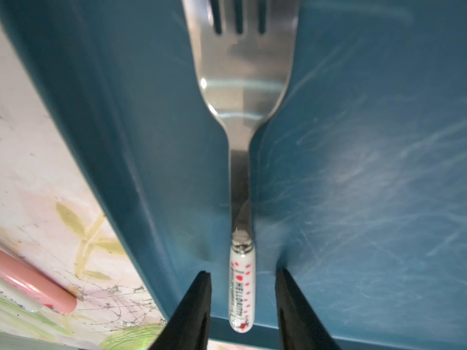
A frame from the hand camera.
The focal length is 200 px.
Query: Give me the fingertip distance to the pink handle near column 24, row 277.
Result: 0.167 metres.
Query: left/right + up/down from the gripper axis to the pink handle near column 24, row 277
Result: Left by 0.159 metres and down by 0.040 metres.
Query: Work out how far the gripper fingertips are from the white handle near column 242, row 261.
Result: 0.020 metres.
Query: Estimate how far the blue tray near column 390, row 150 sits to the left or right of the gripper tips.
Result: Right by 0.041 metres.
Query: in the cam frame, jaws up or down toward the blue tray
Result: Up.
